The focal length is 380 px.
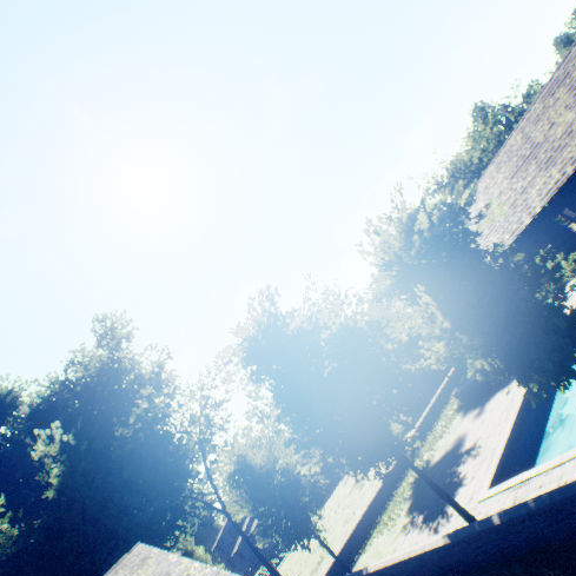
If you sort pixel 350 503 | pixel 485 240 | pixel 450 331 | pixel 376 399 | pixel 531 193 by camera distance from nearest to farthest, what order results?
pixel 450 331 → pixel 376 399 → pixel 531 193 → pixel 485 240 → pixel 350 503

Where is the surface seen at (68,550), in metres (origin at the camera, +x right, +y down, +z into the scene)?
(-15.02, 17.96, 25.93)

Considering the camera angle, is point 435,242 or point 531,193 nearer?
point 435,242

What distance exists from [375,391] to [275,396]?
2834 mm

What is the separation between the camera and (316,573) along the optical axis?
931 inches

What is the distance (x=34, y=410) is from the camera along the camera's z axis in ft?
124

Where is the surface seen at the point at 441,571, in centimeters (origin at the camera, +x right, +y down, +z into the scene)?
(404, 750, 1021)

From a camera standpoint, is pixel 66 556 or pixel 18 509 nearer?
pixel 66 556

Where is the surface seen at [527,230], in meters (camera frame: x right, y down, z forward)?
(14.74, -3.59, 23.46)

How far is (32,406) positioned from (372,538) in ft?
119

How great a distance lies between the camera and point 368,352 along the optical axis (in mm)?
11464

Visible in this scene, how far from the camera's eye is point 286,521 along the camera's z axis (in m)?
17.4

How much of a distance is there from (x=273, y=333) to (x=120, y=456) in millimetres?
27363

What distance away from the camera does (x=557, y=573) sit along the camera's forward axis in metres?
6.87

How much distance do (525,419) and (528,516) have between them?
24.3ft

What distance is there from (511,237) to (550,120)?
7167 millimetres

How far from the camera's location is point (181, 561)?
4.37 metres

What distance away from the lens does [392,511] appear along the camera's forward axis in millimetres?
18594

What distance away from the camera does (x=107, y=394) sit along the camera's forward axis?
42.2 meters

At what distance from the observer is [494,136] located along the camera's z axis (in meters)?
57.1

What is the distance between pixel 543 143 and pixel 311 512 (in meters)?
24.9

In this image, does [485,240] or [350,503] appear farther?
[350,503]

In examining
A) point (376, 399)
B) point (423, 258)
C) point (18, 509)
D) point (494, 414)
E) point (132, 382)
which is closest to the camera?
point (423, 258)
